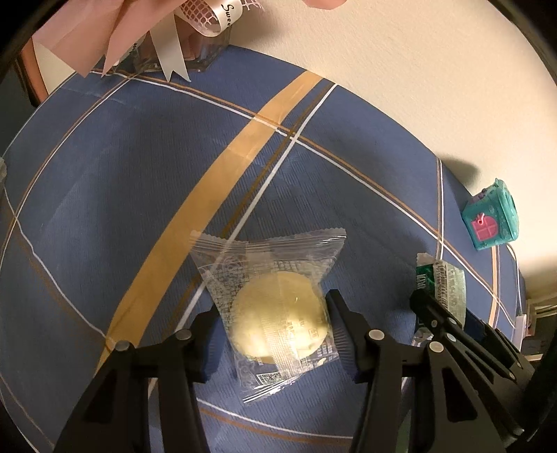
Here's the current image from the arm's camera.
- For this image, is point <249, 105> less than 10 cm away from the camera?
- no
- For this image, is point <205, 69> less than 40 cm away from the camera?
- yes
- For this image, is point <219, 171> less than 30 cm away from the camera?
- yes
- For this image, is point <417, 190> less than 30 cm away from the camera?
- yes
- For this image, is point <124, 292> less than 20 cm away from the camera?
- yes
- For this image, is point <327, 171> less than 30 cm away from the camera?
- yes
